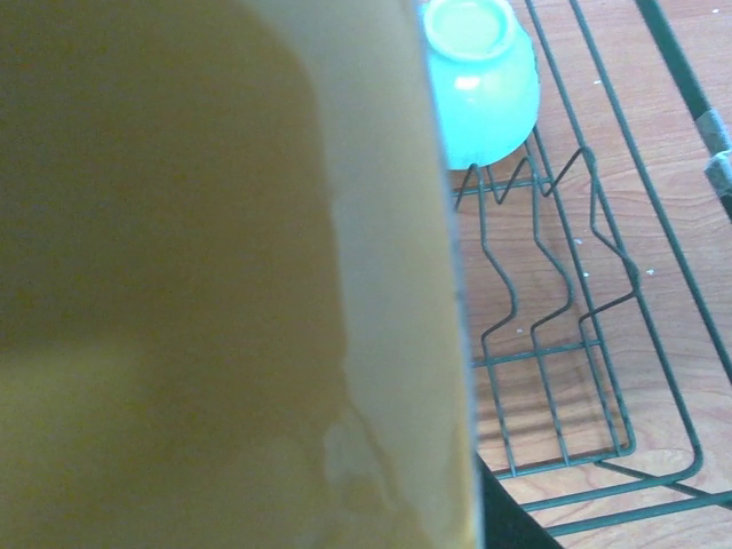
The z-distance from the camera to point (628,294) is 11.1 in.
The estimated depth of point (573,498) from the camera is 8.8 in.
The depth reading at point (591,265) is 11.3 in.
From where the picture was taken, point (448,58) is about 9.6 in away.
